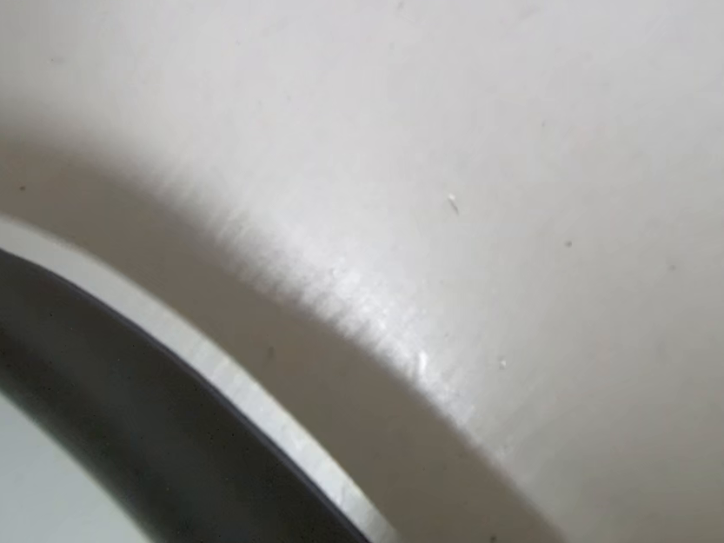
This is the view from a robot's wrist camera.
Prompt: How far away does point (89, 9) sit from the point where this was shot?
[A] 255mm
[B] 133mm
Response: B

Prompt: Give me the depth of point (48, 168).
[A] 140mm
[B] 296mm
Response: A

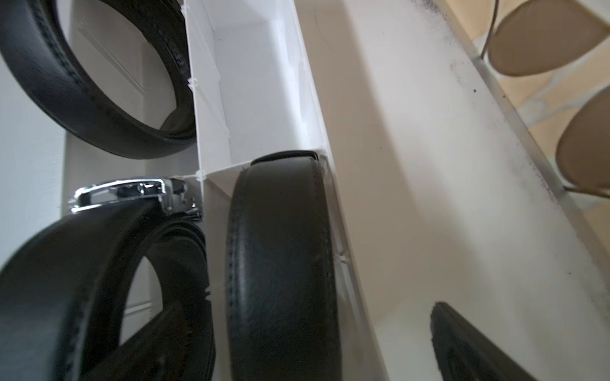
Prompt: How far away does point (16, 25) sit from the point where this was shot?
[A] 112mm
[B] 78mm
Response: A

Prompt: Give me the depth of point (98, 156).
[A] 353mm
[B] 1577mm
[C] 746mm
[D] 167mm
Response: D

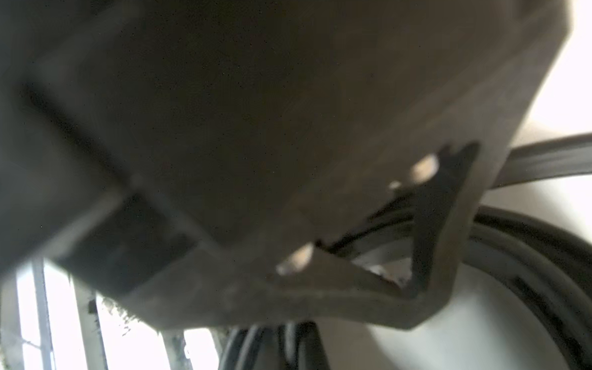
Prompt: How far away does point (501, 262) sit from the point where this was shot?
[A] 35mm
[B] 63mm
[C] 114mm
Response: C

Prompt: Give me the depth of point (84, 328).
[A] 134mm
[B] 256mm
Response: A

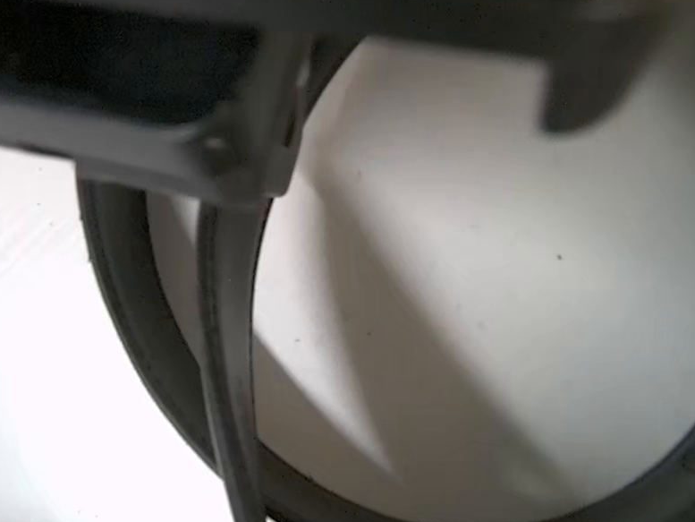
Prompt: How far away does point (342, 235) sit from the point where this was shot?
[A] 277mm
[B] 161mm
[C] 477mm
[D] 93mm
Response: B

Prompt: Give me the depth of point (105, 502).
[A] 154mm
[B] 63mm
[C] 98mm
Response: A

